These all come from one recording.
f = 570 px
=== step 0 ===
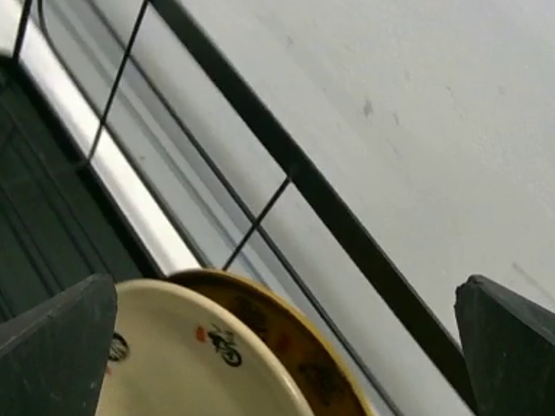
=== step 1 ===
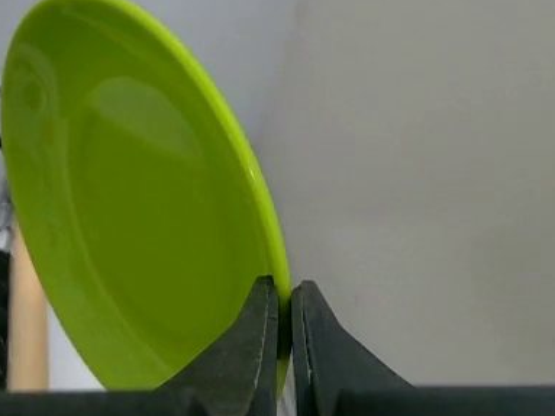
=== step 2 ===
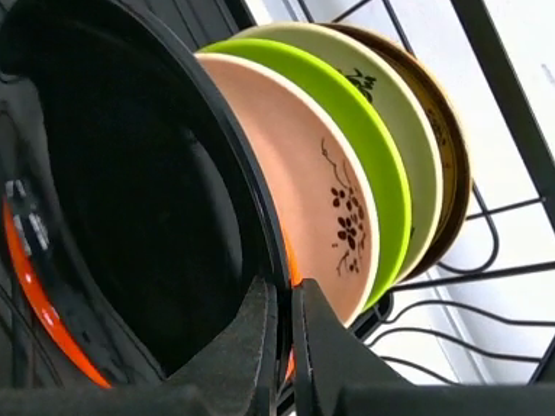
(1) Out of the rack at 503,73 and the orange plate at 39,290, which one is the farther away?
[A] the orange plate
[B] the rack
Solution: B
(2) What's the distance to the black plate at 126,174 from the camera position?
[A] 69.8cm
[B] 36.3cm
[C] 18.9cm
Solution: C
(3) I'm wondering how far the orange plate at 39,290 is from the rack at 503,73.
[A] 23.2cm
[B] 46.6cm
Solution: A
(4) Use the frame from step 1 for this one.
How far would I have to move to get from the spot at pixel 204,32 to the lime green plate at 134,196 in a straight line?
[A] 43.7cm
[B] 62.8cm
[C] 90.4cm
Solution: A
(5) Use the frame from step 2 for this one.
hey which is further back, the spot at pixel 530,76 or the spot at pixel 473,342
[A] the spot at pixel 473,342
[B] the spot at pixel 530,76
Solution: A
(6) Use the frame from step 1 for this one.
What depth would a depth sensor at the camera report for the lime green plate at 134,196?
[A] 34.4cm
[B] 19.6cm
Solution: B
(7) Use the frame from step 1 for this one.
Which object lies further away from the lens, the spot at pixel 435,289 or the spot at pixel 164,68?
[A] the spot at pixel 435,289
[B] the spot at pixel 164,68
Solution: A
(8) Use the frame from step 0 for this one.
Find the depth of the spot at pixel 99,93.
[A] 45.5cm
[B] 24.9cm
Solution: A
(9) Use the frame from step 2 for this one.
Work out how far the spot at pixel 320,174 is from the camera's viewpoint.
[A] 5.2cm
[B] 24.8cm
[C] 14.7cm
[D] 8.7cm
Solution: B
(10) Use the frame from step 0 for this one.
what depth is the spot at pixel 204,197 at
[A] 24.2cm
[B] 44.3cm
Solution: B
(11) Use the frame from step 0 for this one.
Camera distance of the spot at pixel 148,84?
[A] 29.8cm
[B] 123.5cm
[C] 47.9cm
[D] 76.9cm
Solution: C
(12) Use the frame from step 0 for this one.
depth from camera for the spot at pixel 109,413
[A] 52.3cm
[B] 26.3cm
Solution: B
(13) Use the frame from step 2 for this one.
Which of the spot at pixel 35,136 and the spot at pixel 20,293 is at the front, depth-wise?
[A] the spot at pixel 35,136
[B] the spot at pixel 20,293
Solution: A
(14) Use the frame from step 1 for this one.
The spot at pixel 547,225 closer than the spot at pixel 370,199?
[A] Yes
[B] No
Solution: A
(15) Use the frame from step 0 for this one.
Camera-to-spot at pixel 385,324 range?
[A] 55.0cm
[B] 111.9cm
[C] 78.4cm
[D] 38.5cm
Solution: D
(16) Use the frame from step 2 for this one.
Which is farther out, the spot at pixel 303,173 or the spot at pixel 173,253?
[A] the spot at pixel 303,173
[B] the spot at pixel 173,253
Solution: A
